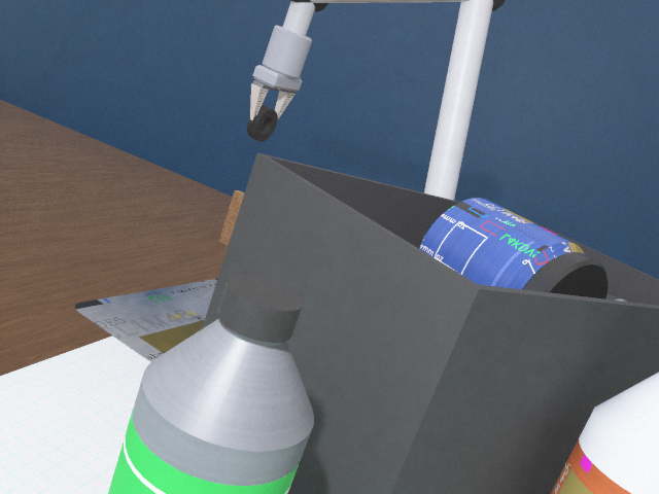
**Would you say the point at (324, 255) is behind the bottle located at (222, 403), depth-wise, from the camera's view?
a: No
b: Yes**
b

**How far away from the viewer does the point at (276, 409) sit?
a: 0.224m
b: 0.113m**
a

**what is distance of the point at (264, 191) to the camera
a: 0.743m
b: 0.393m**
b

